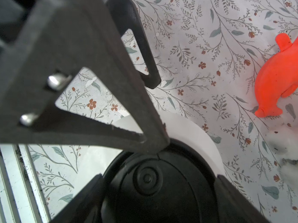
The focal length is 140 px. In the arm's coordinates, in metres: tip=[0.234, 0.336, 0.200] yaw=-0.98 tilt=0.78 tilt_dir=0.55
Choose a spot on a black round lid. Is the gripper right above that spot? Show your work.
Black round lid: at (147, 179)
Spot straight below the gripper: (160, 184)
Error right in the picture: about -0.008 m
Error up in the picture: about 0.006 m
Picture right, in the arm's axes = (cos(yaw), sin(yaw)) = (cos(-0.98), sin(-0.98)) = (0.557, -0.830)
Picture up, in the arm's axes = (-sin(yaw), cos(yaw)) = (0.830, 0.557)
Move = error right * picture right + error up * picture up = -0.008 * (0.557, -0.830) + 0.006 * (0.830, 0.557) = (0.001, 0.010) m
New position = tip + move = (0.234, 0.336) + (0.001, 0.010) = (0.235, 0.346) m
Distance to move = sqrt(0.001^2 + 0.010^2) = 0.010 m
Lined up (within 0.02 m)? 0.010 < 0.02, so yes
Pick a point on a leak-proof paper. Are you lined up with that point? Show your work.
Leak-proof paper: at (189, 132)
Spot straight below the gripper: (160, 184)
Error right in the picture: about 0.022 m
Error up in the picture: about 0.033 m
Picture right, in the arm's axes = (cos(yaw), sin(yaw)) = (cos(-0.98), sin(-0.98)) = (0.557, -0.830)
Picture up, in the arm's axes = (-sin(yaw), cos(yaw)) = (0.830, 0.557)
Move = error right * picture right + error up * picture up = 0.022 * (0.557, -0.830) + 0.033 * (0.830, 0.557) = (0.040, 0.000) m
New position = tip + move = (0.234, 0.336) + (0.040, 0.000) = (0.274, 0.336) m
Distance to move = sqrt(0.040^2 + 0.000^2) = 0.040 m
Lined up (within 0.02 m)? 0.040 >= 0.02, so no
